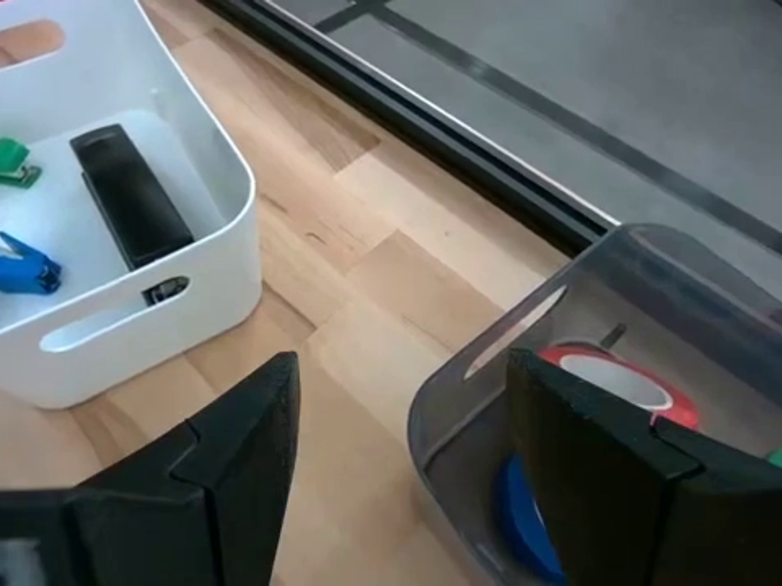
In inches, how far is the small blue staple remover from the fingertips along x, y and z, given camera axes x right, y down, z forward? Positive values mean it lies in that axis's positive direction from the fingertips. (-7.1, -1.2, 5.9)
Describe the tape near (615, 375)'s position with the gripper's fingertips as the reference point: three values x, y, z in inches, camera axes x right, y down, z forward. (3.6, 0.6, 4.0)
